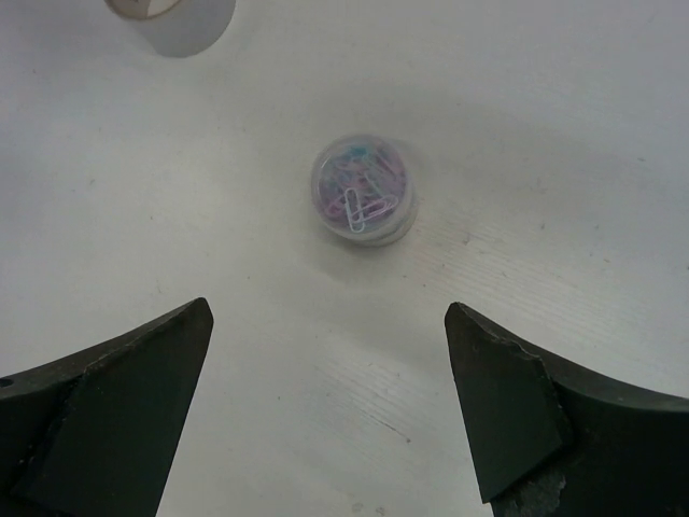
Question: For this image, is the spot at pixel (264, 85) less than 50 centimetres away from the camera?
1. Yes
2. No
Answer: 1

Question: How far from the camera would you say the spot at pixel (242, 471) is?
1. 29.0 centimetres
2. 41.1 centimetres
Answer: 1

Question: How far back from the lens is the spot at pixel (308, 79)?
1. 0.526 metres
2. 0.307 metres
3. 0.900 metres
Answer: 2

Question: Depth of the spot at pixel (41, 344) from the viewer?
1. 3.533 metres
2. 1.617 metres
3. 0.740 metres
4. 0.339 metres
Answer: 4

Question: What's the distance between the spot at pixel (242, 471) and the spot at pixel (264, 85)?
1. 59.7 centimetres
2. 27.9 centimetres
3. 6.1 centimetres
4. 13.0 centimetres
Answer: 2

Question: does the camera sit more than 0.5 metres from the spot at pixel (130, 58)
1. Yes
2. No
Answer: 2

